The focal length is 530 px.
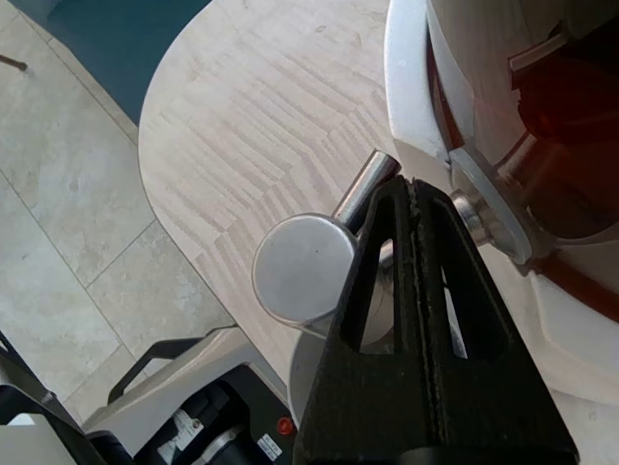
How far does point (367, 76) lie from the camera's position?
1.414 feet

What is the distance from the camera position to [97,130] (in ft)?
5.095

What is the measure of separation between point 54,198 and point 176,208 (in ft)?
4.073

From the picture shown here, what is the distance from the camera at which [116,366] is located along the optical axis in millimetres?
1331

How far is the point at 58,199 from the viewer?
5.013 ft

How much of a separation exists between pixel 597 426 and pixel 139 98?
2.711ft

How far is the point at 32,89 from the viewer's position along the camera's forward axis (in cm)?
168.1

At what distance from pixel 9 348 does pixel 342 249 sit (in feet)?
1.819

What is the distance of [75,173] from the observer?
5.039ft

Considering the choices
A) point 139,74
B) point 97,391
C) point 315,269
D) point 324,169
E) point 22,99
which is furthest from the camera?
point 22,99

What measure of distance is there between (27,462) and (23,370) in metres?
0.138

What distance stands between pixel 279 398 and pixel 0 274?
39.87 inches

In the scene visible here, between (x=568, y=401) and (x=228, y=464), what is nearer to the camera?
(x=568, y=401)

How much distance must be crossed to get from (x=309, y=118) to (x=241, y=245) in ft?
0.390

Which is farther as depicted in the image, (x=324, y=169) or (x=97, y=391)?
(x=97, y=391)

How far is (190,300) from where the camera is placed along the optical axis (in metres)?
1.310

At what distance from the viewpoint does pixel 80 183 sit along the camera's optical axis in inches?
59.86

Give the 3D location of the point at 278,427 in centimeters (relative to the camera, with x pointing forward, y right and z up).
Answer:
(92.3, -5.2, -33.9)

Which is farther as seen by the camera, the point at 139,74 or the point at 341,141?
the point at 139,74

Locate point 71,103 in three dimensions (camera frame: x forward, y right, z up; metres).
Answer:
(1.613, -0.706, 0.384)

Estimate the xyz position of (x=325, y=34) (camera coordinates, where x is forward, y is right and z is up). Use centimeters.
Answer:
(45.5, 1.5, 17.3)

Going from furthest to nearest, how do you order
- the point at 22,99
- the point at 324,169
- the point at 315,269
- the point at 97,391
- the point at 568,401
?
the point at 22,99 → the point at 97,391 → the point at 324,169 → the point at 568,401 → the point at 315,269

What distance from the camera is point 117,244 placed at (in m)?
1.424
